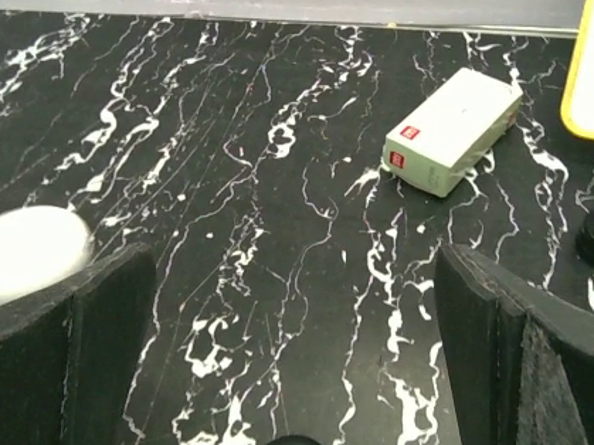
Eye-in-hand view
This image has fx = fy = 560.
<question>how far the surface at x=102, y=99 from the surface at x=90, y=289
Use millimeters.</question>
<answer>roughly 479 millimeters</answer>
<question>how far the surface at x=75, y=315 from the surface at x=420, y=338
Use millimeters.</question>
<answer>roughly 279 millimeters</answer>
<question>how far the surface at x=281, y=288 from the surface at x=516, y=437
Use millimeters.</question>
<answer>roughly 296 millimeters</answer>
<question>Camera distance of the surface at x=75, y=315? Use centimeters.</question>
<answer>roughly 10.1 centimeters</answer>
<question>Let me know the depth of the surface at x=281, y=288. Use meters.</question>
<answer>roughly 0.384 meters</answer>
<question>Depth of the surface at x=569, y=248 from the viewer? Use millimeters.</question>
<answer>roughly 373 millimeters</answer>
